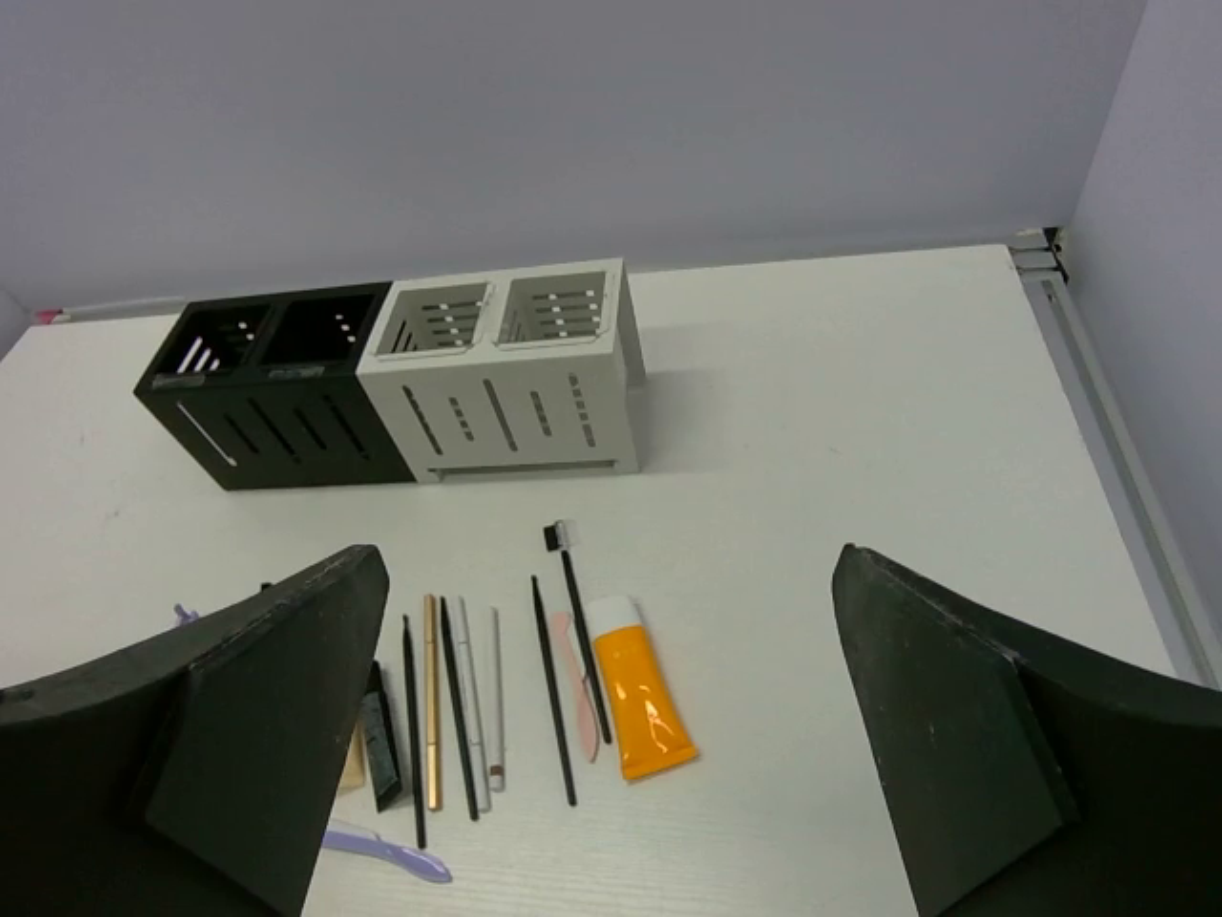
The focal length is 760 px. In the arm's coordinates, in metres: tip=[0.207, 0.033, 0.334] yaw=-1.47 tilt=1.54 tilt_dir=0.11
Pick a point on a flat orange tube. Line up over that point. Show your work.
Flat orange tube: at (638, 709)
Spot straight below the gripper: (719, 882)
Error right in the image ≈ -0.041 m
Error up in the image ≈ 0.093 m
Image right, in the arm's axes = (cos(yaw), sin(yaw)) = (cos(-1.47), sin(-1.47)) = (0.101, -0.995)
Image up, in the arm's axes = (-sin(yaw), cos(yaw)) = (0.995, 0.101)
Move = error right × image right + error up × image up = -0.041 × (0.101, -0.995) + 0.093 × (0.995, 0.101) = (0.088, 0.050) m
Target = tip + move = (0.207, 0.033) + (0.088, 0.050) = (0.295, 0.083) m
Distance to move = √(0.088² + 0.050²) = 0.101 m
Already lined up (within 0.02 m)? 0.101 ≥ 0.02, so no
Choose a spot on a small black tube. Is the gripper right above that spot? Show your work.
Small black tube: at (382, 736)
Spot straight below the gripper: (719, 882)
Error right in the image ≈ -0.205 m
Error up in the image ≈ 0.084 m
Image right, in the arm's axes = (cos(yaw), sin(yaw)) = (cos(-1.47), sin(-1.47)) = (0.101, -0.995)
Image up, in the arm's axes = (-sin(yaw), cos(yaw)) = (0.995, 0.101)
Move = error right × image right + error up × image up = -0.205 × (0.101, -0.995) + 0.084 × (0.995, 0.101) = (0.063, 0.212) m
Target = tip + move = (0.207, 0.033) + (0.063, 0.212) = (0.270, 0.245) m
Distance to move = √(0.063² + 0.212²) = 0.221 m
Lined up (within 0.02 m)? 0.221 ≥ 0.02, so no
